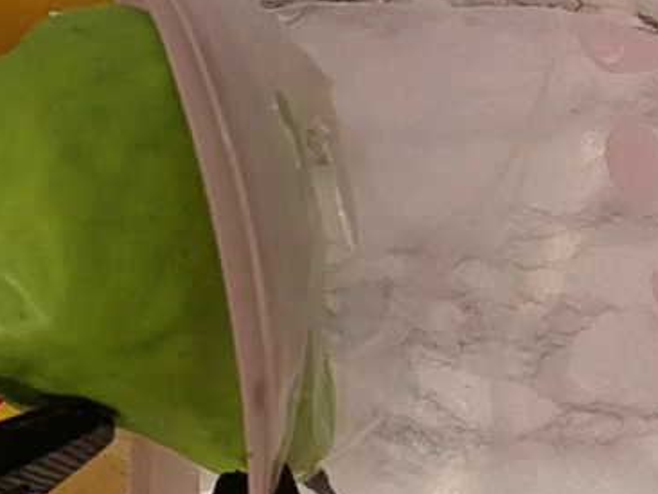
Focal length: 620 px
Q: What's the range from the camera to the surface at (462,426)?
A: ~300 millimetres.
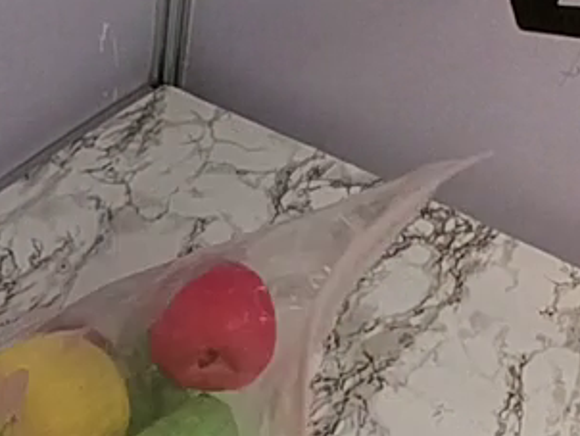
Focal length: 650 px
Q: What's the range from the camera to the surface at (173,20)?
A: ~744 millimetres.
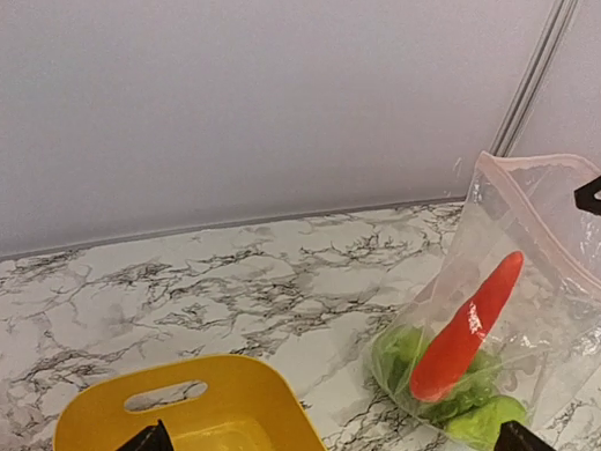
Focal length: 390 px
Q: What's the range from the camera to the surface at (243,399)?
A: ~360 millimetres.
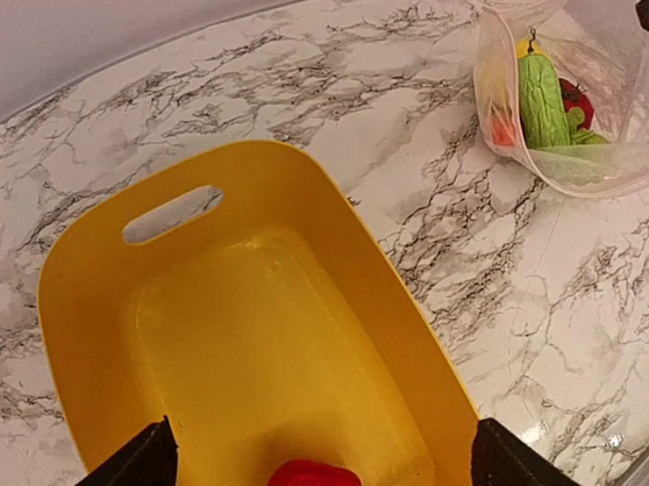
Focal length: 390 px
Q: What's the range from the camera to the surface at (81,277)?
A: ~241 millimetres.
